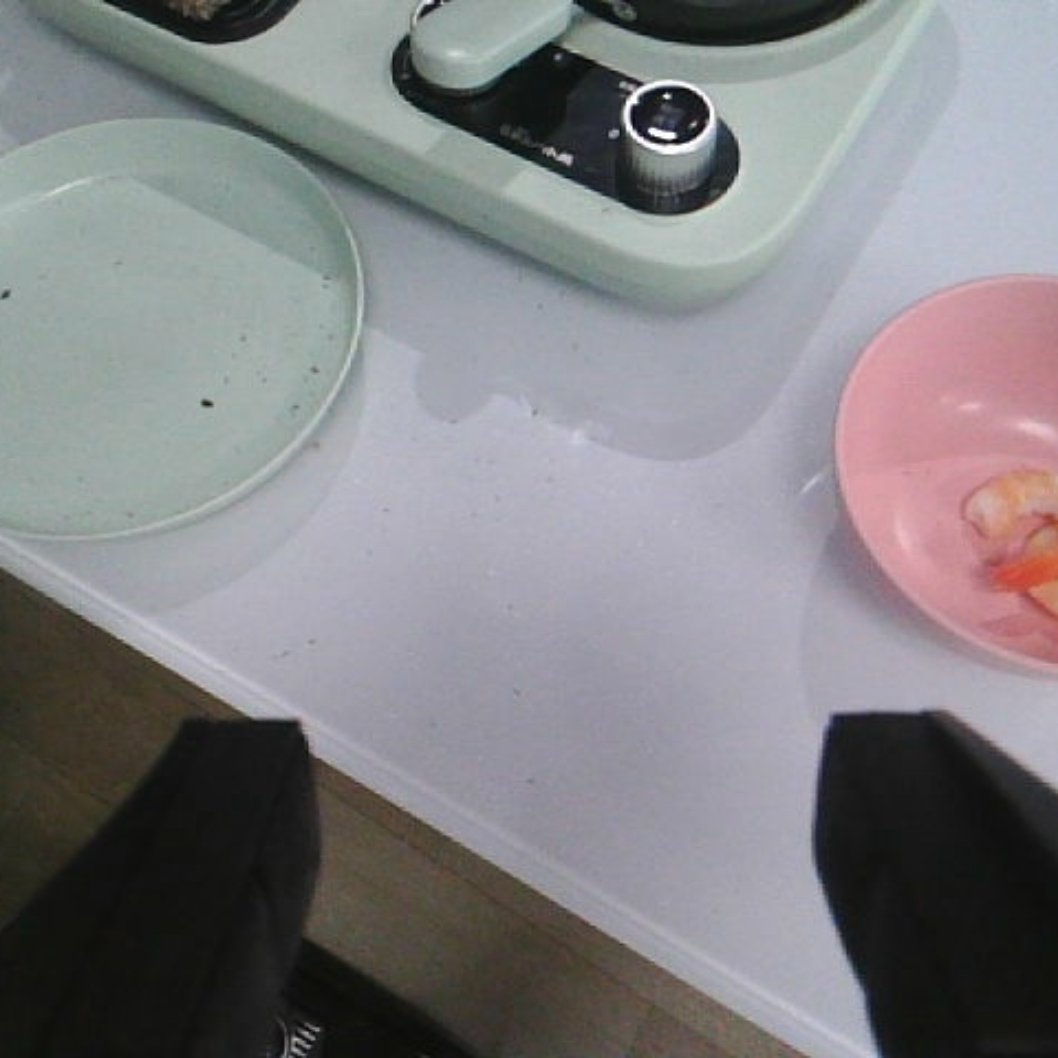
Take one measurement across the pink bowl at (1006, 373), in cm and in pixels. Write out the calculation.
Real size: about 12.6 cm
Opposite edges: (1044, 276), (1044, 668)
Size in pixels = 668 - 276 = 392 px
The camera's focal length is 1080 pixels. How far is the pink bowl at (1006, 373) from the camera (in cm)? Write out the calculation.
Distance = focal length * real size / size in pixels = 1080 * 12.6 / 392 = 34.7 cm
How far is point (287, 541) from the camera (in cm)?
38.7
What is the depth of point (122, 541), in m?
0.389
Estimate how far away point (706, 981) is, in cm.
33.0
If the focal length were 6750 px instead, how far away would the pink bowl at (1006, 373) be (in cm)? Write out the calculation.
Distance = focal length * real size / size in pixels = 6750 * 12.6 / 392 = 217.0 cm
